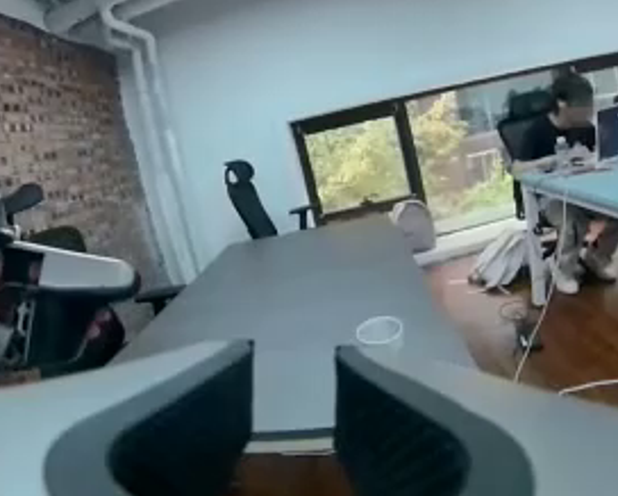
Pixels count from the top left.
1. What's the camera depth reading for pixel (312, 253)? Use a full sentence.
In this image, the depth of pixel (312, 253) is roughly 1.34 m.
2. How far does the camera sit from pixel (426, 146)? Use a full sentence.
The estimated depth of pixel (426, 146) from the camera is 2.75 m.
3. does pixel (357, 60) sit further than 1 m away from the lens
Yes.
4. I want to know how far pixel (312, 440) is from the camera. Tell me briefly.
By my estimate, pixel (312, 440) is 0.53 m from the camera.
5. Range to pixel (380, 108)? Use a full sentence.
The estimated depth of pixel (380, 108) from the camera is 2.66 m.
